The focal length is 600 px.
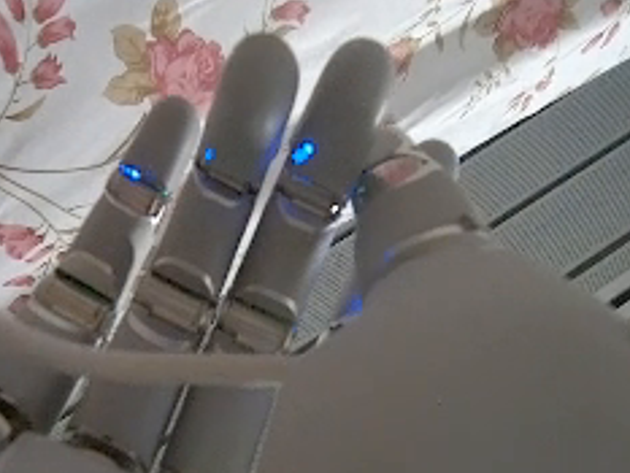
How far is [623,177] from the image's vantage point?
157.6 centimetres

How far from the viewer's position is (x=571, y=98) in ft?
5.753

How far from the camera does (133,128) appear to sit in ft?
1.339

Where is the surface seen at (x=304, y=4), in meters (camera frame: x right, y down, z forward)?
(-0.011, -0.137, 0.426)

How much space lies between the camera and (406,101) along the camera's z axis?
1.800 ft

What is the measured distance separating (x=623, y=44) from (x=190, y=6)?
45.5cm

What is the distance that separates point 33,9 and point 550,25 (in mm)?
429

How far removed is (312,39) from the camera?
1.453 ft

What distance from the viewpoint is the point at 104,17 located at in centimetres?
36.5

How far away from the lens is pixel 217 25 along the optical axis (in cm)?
40.3

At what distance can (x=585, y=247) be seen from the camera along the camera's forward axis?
1.466 m

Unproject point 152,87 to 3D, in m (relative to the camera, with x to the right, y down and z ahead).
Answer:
(-0.108, -0.088, 0.401)

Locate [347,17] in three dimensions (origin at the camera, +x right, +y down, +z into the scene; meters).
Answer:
(0.018, -0.135, 0.448)

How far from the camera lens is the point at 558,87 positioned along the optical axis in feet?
2.128
